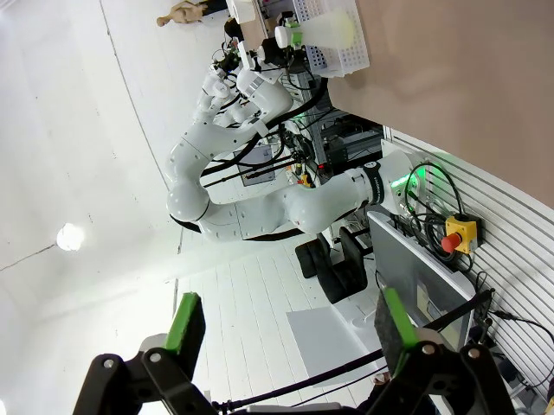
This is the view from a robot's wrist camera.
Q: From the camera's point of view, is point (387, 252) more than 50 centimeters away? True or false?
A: true
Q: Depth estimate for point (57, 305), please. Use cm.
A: 363 centimeters
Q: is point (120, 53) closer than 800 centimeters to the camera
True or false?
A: true
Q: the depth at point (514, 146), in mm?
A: 330 millimeters
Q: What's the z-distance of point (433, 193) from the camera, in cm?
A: 81 centimeters
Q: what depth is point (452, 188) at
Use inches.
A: 28 inches
